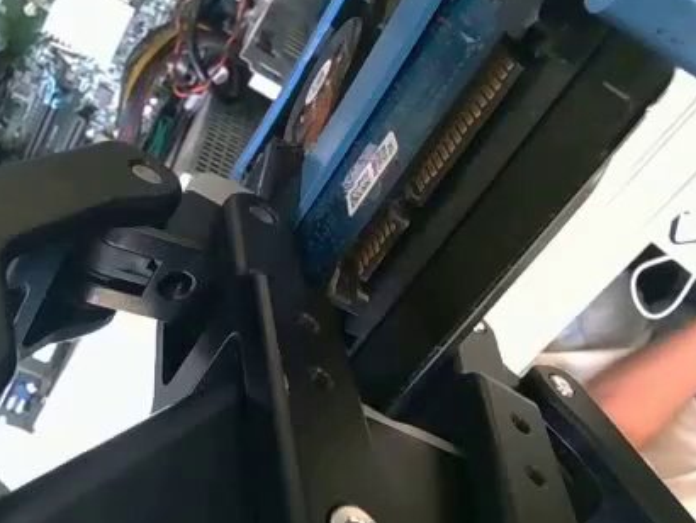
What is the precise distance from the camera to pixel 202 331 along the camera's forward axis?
0.368ft

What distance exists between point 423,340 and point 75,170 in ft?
0.194

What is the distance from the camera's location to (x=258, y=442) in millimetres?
75

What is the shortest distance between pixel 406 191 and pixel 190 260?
0.036 metres

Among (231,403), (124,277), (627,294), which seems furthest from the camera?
(627,294)

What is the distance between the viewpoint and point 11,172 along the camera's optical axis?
0.295 ft

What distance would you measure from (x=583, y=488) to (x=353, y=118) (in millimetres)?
74

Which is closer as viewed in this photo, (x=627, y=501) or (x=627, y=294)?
(x=627, y=501)

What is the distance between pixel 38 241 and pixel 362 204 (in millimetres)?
52

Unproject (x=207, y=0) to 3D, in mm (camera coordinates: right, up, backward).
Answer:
(-79, 147, -368)

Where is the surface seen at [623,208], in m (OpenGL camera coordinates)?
(0.213, 0.042, -0.527)

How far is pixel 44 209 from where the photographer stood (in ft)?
0.286

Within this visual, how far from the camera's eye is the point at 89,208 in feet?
0.302

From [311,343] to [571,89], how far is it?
0.160 ft

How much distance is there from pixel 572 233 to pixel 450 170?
46.5 cm

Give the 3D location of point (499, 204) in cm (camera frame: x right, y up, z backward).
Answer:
(2.2, 0.8, -9.9)

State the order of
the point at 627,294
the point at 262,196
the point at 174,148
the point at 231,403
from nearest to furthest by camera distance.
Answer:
the point at 231,403 → the point at 262,196 → the point at 174,148 → the point at 627,294

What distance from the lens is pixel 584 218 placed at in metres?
0.531

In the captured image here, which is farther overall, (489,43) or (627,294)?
(627,294)

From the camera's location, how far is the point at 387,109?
119mm

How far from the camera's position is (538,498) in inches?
3.38

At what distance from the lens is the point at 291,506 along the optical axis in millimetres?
65
